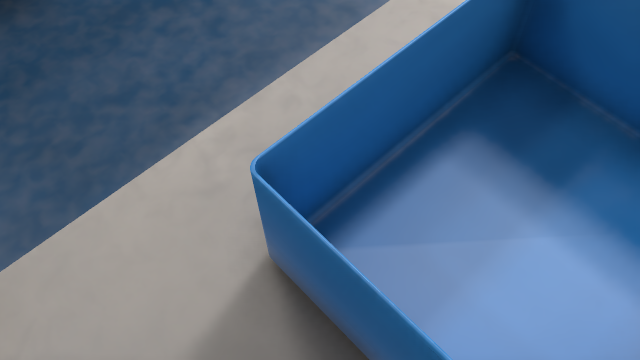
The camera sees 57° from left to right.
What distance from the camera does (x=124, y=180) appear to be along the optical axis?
133.1 centimetres

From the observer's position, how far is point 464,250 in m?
0.435

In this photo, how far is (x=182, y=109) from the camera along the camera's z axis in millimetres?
1437

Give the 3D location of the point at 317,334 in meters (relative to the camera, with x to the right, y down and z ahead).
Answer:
(-0.002, 0.108, 0.407)

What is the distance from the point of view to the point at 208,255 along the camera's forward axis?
44.0cm

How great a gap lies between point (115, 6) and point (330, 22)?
1.990 feet

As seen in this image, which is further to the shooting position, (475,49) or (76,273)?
(475,49)

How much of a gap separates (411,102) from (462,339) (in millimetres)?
178

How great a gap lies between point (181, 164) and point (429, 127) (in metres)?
0.210

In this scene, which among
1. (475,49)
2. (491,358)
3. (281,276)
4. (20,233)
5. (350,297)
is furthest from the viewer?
(20,233)

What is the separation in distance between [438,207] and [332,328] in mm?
126

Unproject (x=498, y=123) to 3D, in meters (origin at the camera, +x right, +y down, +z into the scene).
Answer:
(0.152, -0.048, 0.496)

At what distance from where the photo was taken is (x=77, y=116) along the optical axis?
56.36 inches

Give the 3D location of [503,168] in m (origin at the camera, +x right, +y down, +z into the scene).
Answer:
(0.148, -0.009, 0.472)

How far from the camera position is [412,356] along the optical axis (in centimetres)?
31.4

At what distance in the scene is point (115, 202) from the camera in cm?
46.6

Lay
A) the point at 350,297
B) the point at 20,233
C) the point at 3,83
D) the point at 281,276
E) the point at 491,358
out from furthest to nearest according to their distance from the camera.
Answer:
1. the point at 3,83
2. the point at 20,233
3. the point at 281,276
4. the point at 491,358
5. the point at 350,297

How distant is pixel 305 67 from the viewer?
538mm

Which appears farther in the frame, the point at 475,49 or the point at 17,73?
the point at 17,73

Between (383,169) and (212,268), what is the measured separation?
156 mm

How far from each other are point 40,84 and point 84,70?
0.113m

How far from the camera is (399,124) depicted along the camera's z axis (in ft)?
1.512

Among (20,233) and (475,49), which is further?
(20,233)
